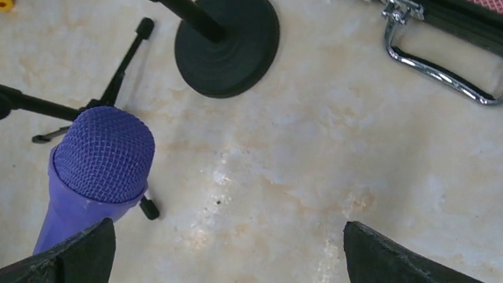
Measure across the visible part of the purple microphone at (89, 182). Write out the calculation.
True size ≈ 4.5 cm
Edge pixels: (49, 176), (145, 191)
Apparent size = √((145 − 49)² + (191 − 176)²) = 97 px
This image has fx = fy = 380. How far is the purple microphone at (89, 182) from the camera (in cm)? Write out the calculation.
Depth = focal length × true size ÷ apparent size = 380 × 4.5 ÷ 97 = 17.6 cm
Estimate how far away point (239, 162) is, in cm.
35.9
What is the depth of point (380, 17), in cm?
31.3
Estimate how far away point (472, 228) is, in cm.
27.3
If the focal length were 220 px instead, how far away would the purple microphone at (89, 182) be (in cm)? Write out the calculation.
Depth = focal length × true size ÷ apparent size = 220 × 4.5 ÷ 97 = 10.2 cm
